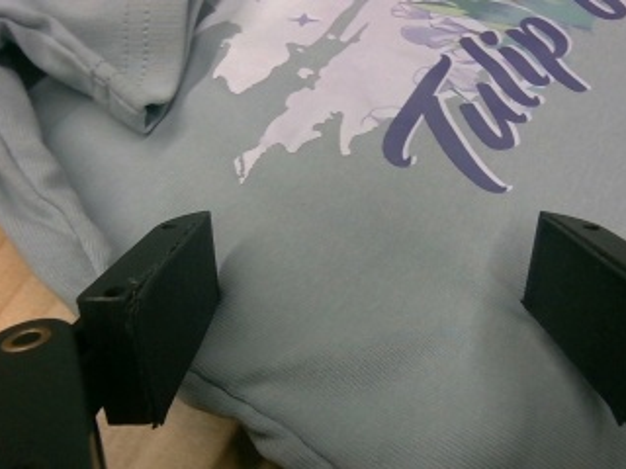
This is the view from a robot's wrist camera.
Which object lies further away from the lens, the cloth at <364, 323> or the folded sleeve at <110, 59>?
My answer is the folded sleeve.

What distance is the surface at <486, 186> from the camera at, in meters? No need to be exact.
0.14 m.

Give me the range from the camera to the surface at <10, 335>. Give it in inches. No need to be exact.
Roughly 3 in from the viewpoint.

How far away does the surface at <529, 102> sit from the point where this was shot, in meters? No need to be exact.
0.16 m or so.

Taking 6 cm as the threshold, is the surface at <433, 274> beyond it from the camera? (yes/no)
Yes.

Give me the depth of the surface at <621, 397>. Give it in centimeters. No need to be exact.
Estimated at 7 cm.

